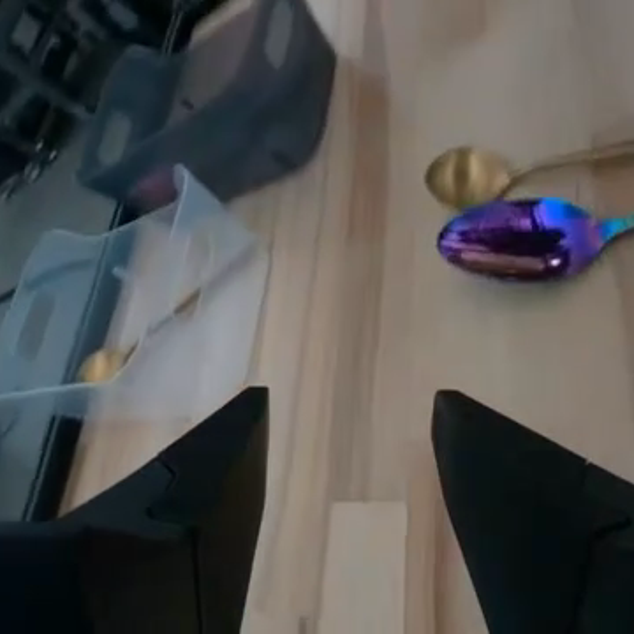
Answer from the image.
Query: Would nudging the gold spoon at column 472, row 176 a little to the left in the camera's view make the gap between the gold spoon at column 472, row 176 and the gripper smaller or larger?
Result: smaller
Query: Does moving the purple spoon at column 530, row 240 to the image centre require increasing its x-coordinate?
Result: no
